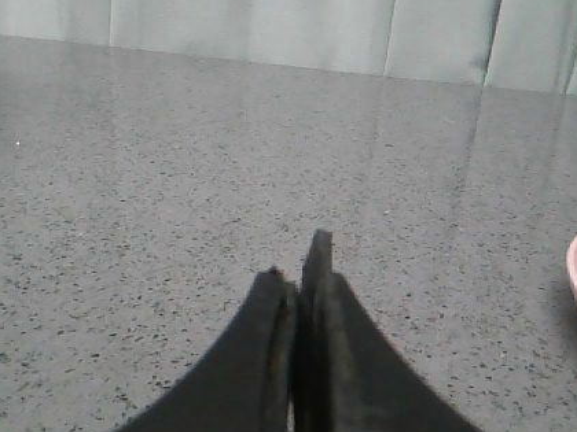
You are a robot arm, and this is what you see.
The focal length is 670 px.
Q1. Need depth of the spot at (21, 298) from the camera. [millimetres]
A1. Around 294 mm.

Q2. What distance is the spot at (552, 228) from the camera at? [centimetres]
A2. Around 40.7 cm.

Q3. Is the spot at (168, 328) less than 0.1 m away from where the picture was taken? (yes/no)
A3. No.

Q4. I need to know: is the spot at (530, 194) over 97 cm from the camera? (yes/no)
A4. No.

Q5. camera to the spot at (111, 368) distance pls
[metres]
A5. Around 0.257 m.

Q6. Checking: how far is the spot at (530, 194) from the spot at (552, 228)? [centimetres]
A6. Around 5.6 cm.

